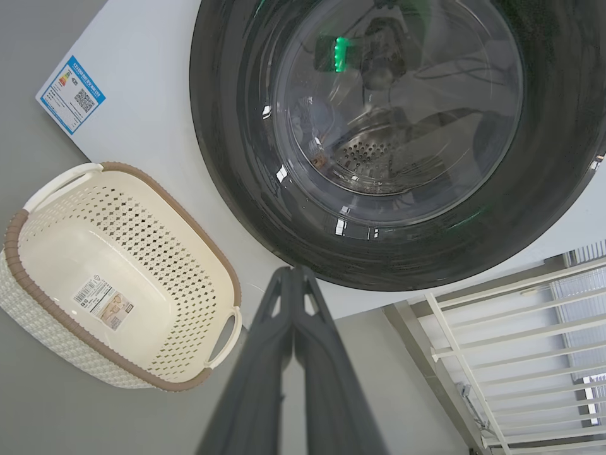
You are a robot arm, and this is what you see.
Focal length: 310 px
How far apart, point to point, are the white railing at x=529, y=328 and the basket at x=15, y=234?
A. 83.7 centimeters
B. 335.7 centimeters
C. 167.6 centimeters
C
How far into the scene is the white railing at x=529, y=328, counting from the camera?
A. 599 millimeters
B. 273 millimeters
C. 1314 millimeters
C
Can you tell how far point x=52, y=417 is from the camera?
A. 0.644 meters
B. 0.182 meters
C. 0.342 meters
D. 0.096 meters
C
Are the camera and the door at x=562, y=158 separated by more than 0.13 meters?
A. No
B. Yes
B
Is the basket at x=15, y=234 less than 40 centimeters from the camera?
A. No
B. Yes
B
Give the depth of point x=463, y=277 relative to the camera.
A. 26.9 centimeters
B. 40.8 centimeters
B
